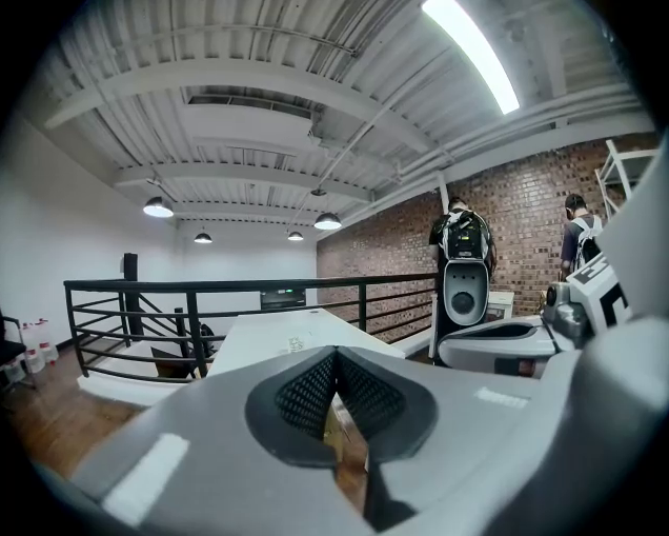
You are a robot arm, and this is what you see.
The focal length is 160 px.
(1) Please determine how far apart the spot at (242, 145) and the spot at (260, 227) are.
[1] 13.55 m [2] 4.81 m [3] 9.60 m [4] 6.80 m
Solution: 2
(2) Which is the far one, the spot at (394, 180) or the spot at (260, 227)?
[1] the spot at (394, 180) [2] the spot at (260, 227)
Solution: 2
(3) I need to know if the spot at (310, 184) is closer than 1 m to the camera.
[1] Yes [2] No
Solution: 2
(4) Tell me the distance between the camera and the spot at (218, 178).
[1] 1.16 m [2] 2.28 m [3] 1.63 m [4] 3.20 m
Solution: 2
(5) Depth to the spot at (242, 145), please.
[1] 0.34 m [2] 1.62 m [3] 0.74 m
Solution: 2
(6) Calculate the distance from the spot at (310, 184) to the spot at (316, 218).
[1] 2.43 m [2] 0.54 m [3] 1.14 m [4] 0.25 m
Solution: 1
